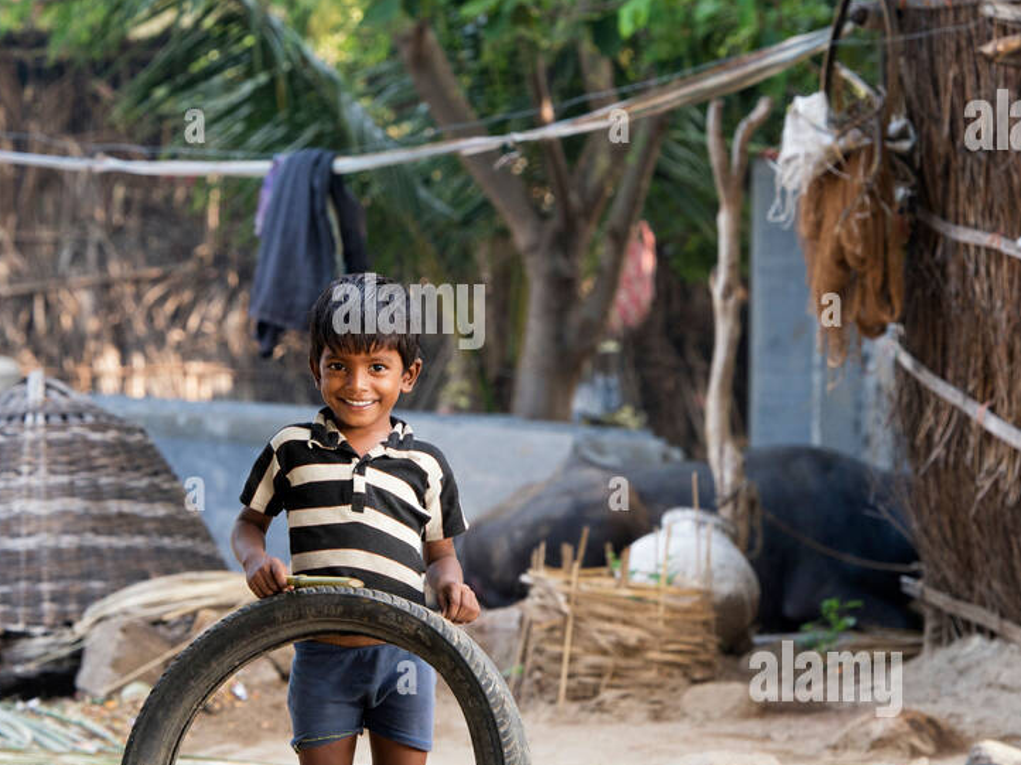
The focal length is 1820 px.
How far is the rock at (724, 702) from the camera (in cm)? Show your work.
Endpoints: (679, 705), (758, 705)
Real size: about 29.4 cm
Size in the image = 758 - 679 = 79 px
Distance = focal length * real size / size in the image = 1820 * 29.4 / 79 = 677.3 cm
